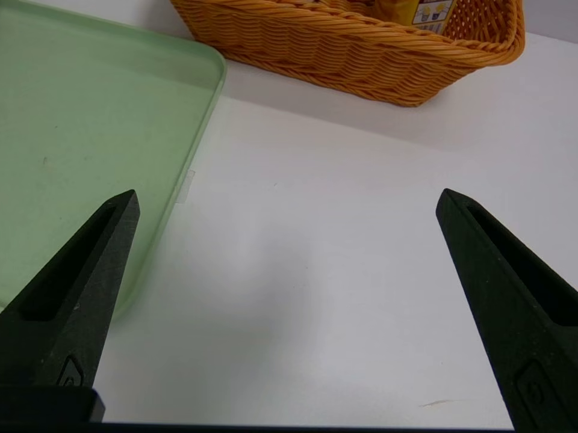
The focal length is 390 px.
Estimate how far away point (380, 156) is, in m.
0.328
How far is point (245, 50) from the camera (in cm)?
34.8
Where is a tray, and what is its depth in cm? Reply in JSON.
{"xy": [29, 127], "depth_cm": 30.9}
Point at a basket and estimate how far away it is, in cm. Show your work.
Pixel: (312, 39)
Edge pixels: (222, 53), (521, 53)
Span in the image = 521 - 222 = 299 px
True span ≈ 23.7 cm
Distance = focal length * true span / span in the image = 390 * 23.7 / 299 = 30.9 cm
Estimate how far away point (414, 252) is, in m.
0.286
